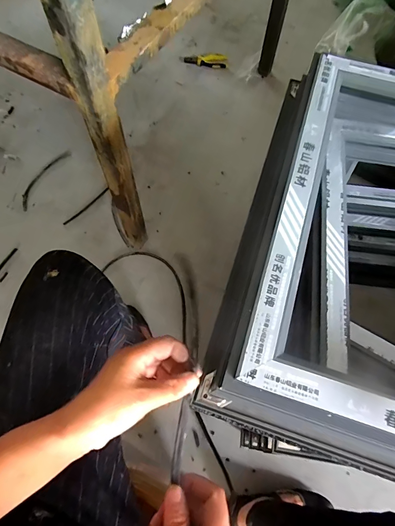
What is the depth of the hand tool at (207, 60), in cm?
139.1
